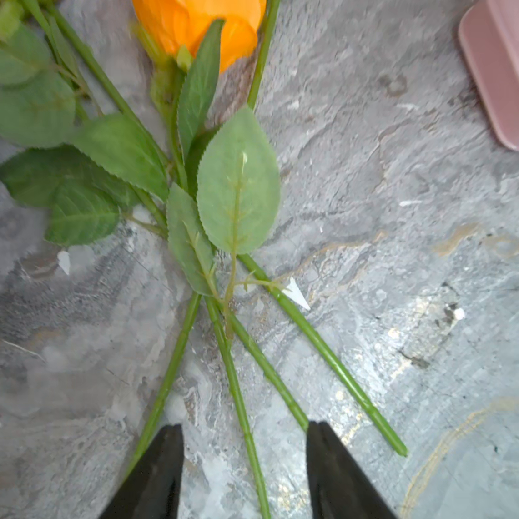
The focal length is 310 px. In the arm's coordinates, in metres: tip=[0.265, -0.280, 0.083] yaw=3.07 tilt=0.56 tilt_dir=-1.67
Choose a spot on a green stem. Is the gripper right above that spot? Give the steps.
Green stem: at (211, 300)
Where the gripper would land: (242, 371)
Gap right in the picture ≈ -0.018 m
Gap up in the picture ≈ 0.037 m
Picture right, in the arm's axes = (cos(yaw), sin(yaw)) = (cos(3.07), sin(3.07)) = (-0.997, 0.072)
Picture up, in the arm's axes = (-sin(yaw), cos(yaw)) = (-0.072, -0.997)
Move = gap right * picture right + gap up * picture up = -0.018 * (-0.997, 0.072) + 0.037 * (-0.072, -0.997) = (0.015, -0.038) m
New position = tip + move = (0.265, -0.280) + (0.015, -0.038) = (0.280, -0.318) m
Length of the move = sqrt(0.015^2 + (-0.038)^2) = 0.041 m
Lined up (within 0.02 m)? 0.041 >= 0.02, so no
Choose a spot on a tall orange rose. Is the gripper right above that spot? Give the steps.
Tall orange rose: at (177, 8)
Where the gripper would land: (242, 371)
Gap right in the picture ≈ -0.027 m
Gap up in the picture ≈ 0.149 m
Picture right, in the arm's axes = (cos(yaw), sin(yaw)) = (cos(3.07), sin(3.07)) = (-0.997, 0.072)
Picture up, in the arm's axes = (-sin(yaw), cos(yaw)) = (-0.072, -0.997)
Move = gap right * picture right + gap up * picture up = -0.027 * (-0.997, 0.072) + 0.149 * (-0.072, -0.997) = (0.016, -0.150) m
New position = tip + move = (0.265, -0.280) + (0.016, -0.150) = (0.281, -0.430) m
Length of the move = sqrt(0.016^2 + (-0.150)^2) = 0.151 m
Lined up (within 0.02 m)? 0.151 >= 0.02, so no
